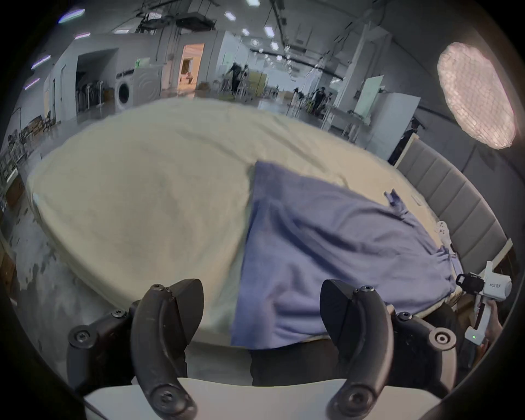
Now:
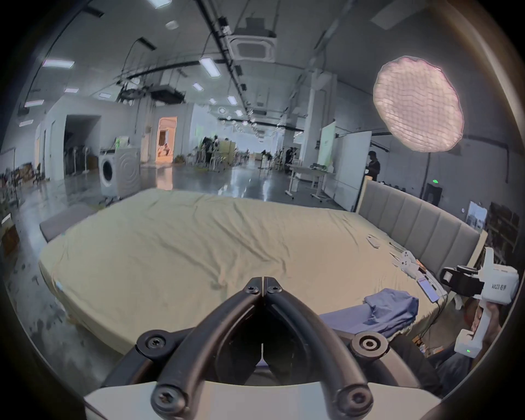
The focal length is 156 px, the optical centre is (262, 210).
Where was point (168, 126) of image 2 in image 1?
[193, 54]
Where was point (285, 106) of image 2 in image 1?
[327, 49]
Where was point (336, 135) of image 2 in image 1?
[380, 90]
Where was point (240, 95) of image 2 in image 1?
[279, 27]
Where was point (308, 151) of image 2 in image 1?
[344, 98]
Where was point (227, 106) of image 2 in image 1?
[261, 39]
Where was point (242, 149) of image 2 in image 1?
[272, 84]
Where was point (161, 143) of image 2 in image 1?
[183, 72]
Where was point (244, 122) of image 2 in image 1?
[279, 57]
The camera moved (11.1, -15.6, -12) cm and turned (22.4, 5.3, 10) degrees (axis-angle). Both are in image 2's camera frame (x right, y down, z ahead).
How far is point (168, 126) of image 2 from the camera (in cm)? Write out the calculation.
In image 1: (193, 54)
Lens distortion: too large to triangulate
Depth: about 584.2 cm
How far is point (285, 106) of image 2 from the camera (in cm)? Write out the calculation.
In image 1: (327, 49)
Lens distortion: too large to triangulate
Depth: about 709.3 cm
